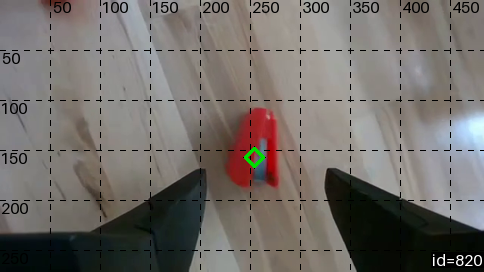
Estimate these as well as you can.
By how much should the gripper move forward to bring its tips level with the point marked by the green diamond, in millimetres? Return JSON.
{"result_mm": 10}

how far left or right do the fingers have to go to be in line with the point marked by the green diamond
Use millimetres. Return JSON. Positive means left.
{"left_mm": 7}

